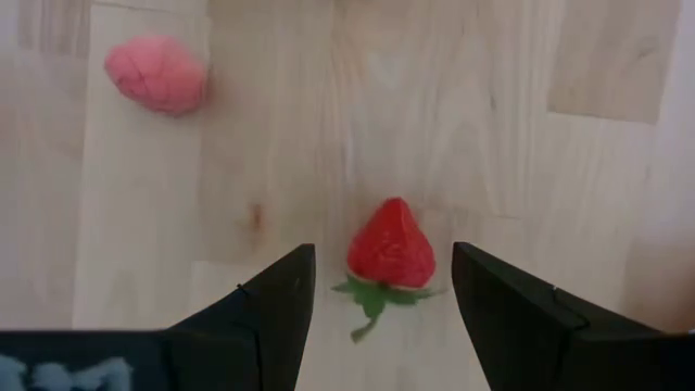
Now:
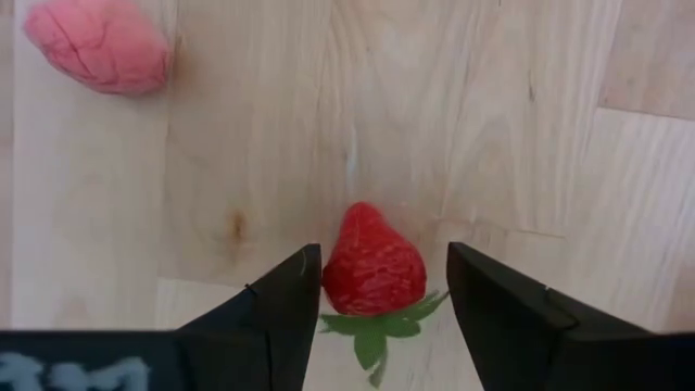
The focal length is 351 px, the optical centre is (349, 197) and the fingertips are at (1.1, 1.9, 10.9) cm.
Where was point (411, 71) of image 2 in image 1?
[393, 89]
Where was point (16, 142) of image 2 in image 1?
[86, 151]
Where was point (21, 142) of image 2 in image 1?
[90, 151]
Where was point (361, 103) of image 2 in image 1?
[355, 115]
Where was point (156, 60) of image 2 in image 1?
[197, 85]
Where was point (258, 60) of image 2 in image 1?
[274, 83]
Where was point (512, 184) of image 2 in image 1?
[481, 177]
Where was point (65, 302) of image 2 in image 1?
[116, 281]
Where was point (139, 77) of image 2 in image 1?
[184, 98]
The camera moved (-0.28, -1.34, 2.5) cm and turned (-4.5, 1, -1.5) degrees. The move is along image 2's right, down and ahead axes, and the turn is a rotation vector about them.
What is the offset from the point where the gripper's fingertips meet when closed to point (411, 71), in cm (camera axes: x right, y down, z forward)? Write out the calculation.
In image 1: (393, 89)
Lens distortion: small
Corrected for the turn = (393, 89) rotated by (4.5, -1, 1.5) degrees = (391, 59)
Disparity in x = 391 - 411 = -20 px
Pixels from centre = 391 - 349 = 42 px
Depth = (focal length × move right - pixels from centre × move ahead) / disparity = (351 × (-0.28) - 42 × 2.5) / (-20) = (-98.28 - 105) / (-20) = -203.28 / (-20) = 10.2 cm
Right of the camera = (x - centre x) × depth / focal length = (411 - 349) × 10.2 / 351 = 1.8 cm
Down from the camera = (y - centre y) × depth / focal length = (71 - 197) × 10.2 / 351 = -3.7 cm
Offset = (right, down, depth) - fingertips = (1.8, -3.7, 10.2) - (1.1, 1.9, 10.9) = (0.7, -5.6, -0.7) cm
Is that point where the fingertips would close? no
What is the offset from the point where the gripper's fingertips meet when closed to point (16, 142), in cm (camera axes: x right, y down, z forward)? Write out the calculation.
In image 1: (86, 151)
Lens distortion: small
Corrected for the turn = (86, 151) rotated by (4.5, -1, 1.5) degrees = (74, 115)
Disparity in x = 74 - 16 = 58 px
Pixels from centre = 74 - 349 = -275 px
Depth = (focal length × move right - pixels from centre × move ahead) / disparity = (351 × (-0.28) - (-275) × 2.5) / 58 = (-98.28 - (-687.5)) / 58 = 589.22 / 58 = 10.2 cm
Right of the camera = (x - centre x) × depth / focal length = (16 - 349) × 10.2 / 351 = -9.7 cm
Down from the camera = (y - centre y) × depth / focal length = (142 - 197) × 10.2 / 351 = -1.6 cm
Offset = (right, down, depth) - fingertips = (-9.7, -1.6, 10.2) - (1.1, 1.9, 10.9) = (-10.8, -3.5, -0.7) cm
Is that point where the fingertips would close? no
